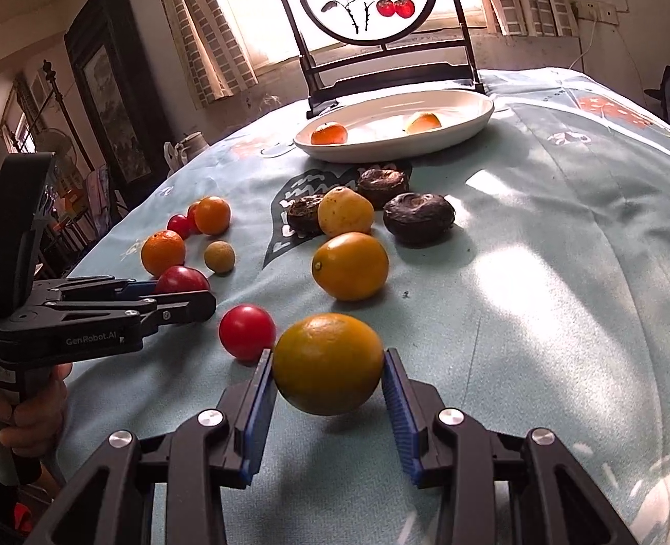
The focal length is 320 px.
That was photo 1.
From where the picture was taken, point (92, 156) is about 158.8 centimeters away.
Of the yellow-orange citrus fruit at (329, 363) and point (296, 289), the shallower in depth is the yellow-orange citrus fruit at (329, 363).
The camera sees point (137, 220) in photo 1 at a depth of 44.7 centimeters.
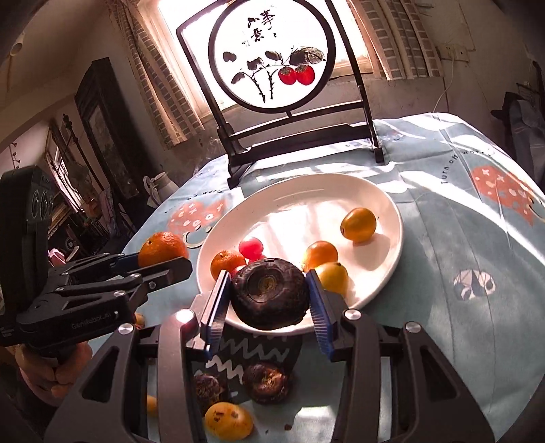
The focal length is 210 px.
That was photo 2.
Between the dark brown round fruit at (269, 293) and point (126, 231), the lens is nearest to the dark brown round fruit at (269, 293).
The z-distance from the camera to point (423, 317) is 13.0 centimeters.
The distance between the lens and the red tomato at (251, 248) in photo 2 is 25.7 centimeters.
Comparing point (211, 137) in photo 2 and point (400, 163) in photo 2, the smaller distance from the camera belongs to point (400, 163) in photo 2.
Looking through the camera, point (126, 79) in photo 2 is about 102.3 centimeters away.
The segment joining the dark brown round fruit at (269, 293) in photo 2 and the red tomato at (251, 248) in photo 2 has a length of 15.0 centimeters.
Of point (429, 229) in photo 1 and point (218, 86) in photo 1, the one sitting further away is point (218, 86) in photo 1.
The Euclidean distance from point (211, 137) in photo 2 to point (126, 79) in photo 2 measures 92.2 centimeters.
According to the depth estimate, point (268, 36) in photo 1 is 112.6 centimeters from the camera.
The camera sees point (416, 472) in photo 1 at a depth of 6.1 centimeters.
